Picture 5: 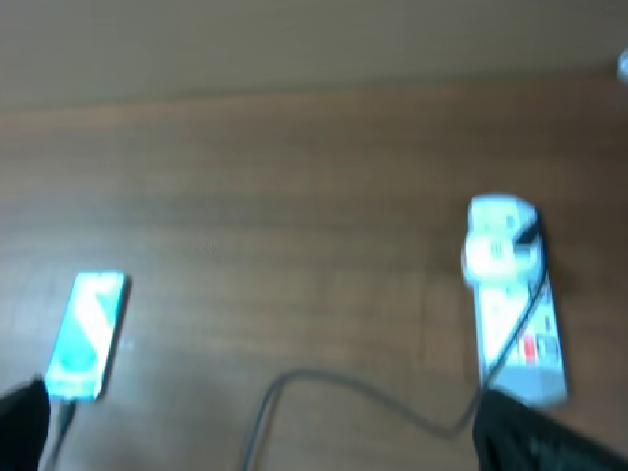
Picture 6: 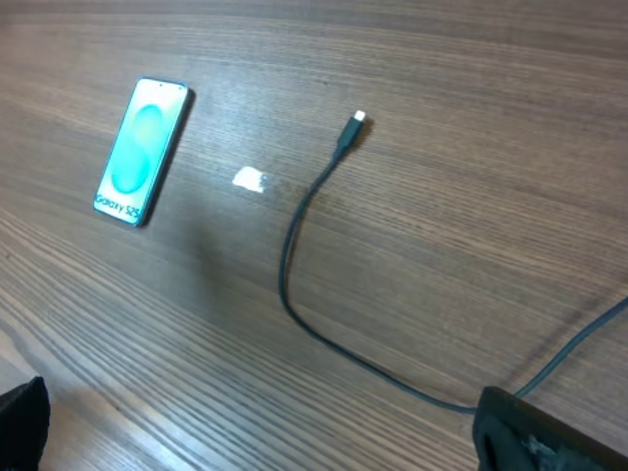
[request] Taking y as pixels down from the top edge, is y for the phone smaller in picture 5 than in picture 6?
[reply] No
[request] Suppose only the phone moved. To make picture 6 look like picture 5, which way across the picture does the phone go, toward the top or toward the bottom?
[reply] Toward the bottom
